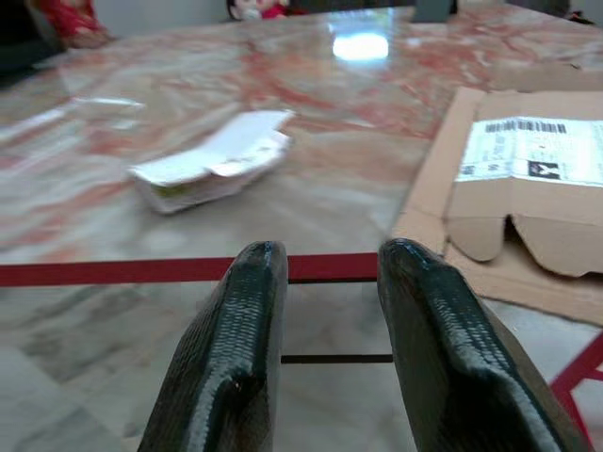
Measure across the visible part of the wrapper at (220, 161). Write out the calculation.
True size ≈ 10.8 cm
Opposite edges: (144, 198), (281, 133)
Size in the image = √((281 - 144)² + (198 - 133)²) = 152 px
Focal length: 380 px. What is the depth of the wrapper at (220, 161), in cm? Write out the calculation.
Depth = focal length × true size / size in the image = 380 × 10.8 / 152 = 27.0 cm
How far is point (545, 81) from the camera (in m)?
0.378
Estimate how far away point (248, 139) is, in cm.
27.6
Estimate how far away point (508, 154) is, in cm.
25.9
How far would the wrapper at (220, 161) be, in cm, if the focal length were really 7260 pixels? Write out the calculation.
Depth = focal length × true size / size in the image = 7260 × 10.8 / 152 = 515.8 cm
